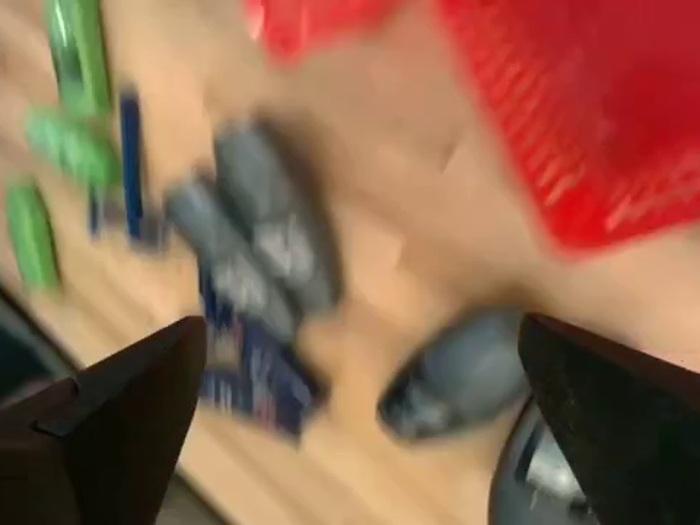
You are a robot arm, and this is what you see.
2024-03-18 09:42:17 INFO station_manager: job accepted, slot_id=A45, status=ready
**please estimate depth for the surface at (x=483, y=372)
Measure in centimeters. Number only.**
21.4

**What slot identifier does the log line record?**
The log line records the slot identifier A45.

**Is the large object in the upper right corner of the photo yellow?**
No, it is red.

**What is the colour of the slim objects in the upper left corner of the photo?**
Bright green.

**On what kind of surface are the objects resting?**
On a light brown, wood-like surface.

